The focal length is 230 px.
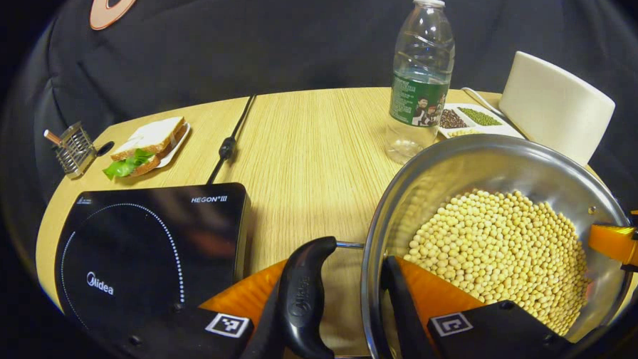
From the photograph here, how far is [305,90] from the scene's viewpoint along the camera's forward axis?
493 mm

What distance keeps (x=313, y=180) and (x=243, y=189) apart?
0.289 feet

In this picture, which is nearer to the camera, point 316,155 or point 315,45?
point 316,155

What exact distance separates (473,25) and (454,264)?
1.721ft

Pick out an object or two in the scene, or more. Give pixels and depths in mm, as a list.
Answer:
- wooden table [302,139]: 313 mm
- soybeans [497,255]: 141 mm

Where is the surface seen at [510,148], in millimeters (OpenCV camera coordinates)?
(181, -30, 159)

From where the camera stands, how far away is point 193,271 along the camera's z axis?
12.4cm

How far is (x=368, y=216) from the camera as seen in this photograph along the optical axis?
0.689 feet

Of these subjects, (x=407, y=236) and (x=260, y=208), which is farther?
(x=260, y=208)

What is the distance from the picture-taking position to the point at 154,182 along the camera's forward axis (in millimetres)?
263

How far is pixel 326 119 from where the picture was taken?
356 mm

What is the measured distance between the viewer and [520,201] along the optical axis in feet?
0.56

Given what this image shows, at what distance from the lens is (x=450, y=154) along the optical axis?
0.16m

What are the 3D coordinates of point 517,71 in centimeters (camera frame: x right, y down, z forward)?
(34.7, -21.0, 23.9)

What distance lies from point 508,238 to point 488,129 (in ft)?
0.69

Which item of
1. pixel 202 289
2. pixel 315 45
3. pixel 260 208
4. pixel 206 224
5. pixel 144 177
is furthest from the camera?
pixel 315 45

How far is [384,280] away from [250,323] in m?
0.08

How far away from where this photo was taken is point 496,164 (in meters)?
0.17
